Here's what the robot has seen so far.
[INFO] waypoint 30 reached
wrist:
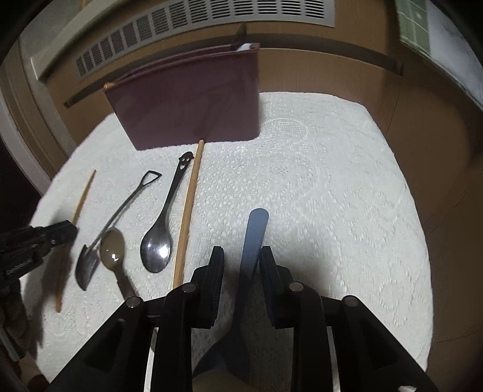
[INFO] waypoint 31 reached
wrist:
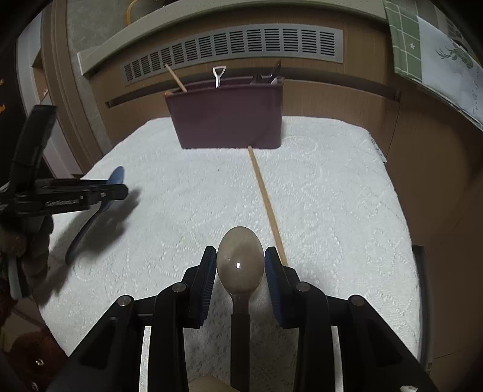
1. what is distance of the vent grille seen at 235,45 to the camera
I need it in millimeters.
288 mm.
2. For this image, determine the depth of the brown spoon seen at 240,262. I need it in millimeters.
114 mm.
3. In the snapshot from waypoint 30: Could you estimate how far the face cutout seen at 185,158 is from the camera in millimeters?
197 mm.
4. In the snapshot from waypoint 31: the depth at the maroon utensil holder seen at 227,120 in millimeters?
257 mm.
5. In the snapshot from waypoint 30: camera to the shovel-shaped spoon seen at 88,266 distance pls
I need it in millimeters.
127 mm.
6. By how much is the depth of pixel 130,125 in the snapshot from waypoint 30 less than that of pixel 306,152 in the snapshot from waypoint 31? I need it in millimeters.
71 mm.
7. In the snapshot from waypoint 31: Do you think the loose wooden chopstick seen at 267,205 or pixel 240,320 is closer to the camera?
Pixel 240,320.
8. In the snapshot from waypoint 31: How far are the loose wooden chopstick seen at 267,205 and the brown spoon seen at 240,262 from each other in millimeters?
95 mm.
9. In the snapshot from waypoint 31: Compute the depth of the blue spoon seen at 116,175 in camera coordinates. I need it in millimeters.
195 mm.
